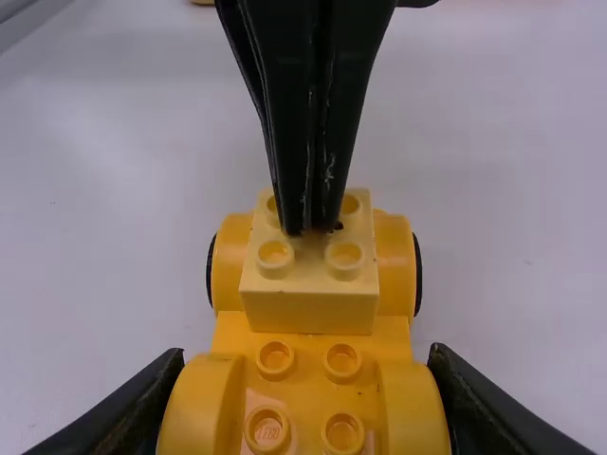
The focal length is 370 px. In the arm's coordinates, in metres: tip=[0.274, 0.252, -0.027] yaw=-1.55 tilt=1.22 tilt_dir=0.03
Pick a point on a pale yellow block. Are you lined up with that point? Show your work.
Pale yellow block: pixel (308, 311)
Going straight down, the gripper lands at: (307, 368)
Offset right in the image ≈ 0.001 m
Offset up in the image ≈ 0.007 m
Image right, in the arm's axes = (cos(yaw), sin(yaw)) = (cos(-1.55), sin(-1.55)) = (0.021, -1.000)
Image up, in the arm's axes = (-sin(yaw), cos(yaw)) = (1.000, 0.021)
Move = offset right * image right + offset up * image up = 0.001 * (0.021, -1.000) + 0.007 * (1.000, 0.021) = (0.007, -0.001) m
Target = tip + move = (0.274, 0.252) + (0.007, -0.001) = (0.281, 0.251) m
Length of the move = sqrt(0.007^2 + (-0.001)^2) = 0.007 m
Lined up (within 0.02 m)? 0.007 < 0.02, so yes
